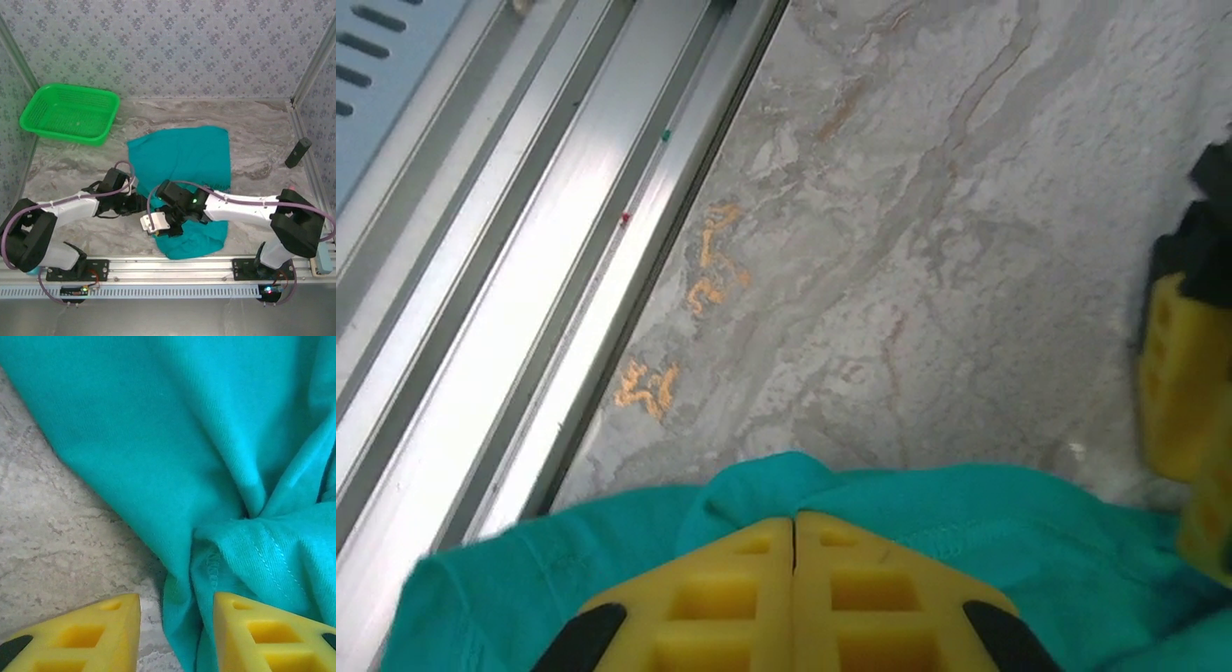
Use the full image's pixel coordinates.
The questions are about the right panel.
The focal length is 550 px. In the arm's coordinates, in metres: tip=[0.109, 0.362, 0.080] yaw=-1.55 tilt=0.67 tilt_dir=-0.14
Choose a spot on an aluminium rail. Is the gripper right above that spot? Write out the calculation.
Aluminium rail: at (546, 280)
Going straight down, the gripper lands at: (764, 509)
Error right in the image ≈ -0.065 m
Error up in the image ≈ 0.068 m
Image right, in the arm's axes = (cos(yaw), sin(yaw)) = (cos(-1.55), sin(-1.55)) = (0.021, -1.000)
Image up, in the arm's axes = (-sin(yaw), cos(yaw)) = (1.000, 0.021)
Move = error right × image right + error up × image up = -0.065 × (0.021, -1.000) + 0.068 × (1.000, 0.021) = (0.067, 0.066) m
New position = tip + move = (0.109, 0.362) + (0.067, 0.066) = (0.176, 0.428) m
Length of the move = √(0.067² + 0.066²) = 0.094 m
Lined up (within 0.02 m)? 0.094 ≥ 0.02, so no
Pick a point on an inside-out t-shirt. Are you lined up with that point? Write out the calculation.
Inside-out t-shirt: at (994, 526)
Going straight down, the gripper lands at: (764, 509)
Error right in the image ≈ 0.059 m
Error up in the image ≈ -0.004 m
Image right, in the arm's axes = (cos(yaw), sin(yaw)) = (cos(-1.55), sin(-1.55)) = (0.021, -1.000)
Image up, in the arm's axes = (-sin(yaw), cos(yaw)) = (1.000, 0.021)
Move = error right × image right + error up × image up = 0.059 × (0.021, -1.000) + (-0.004) × (1.000, 0.021) = (-0.003, -0.059) m
New position = tip + move = (0.109, 0.362) + (-0.003, -0.059) = (0.106, 0.303) m
Length of the move = √((-0.003)² + (-0.059)²) = 0.059 m
Lined up (within 0.02 m)? 0.059 ≥ 0.02, so no
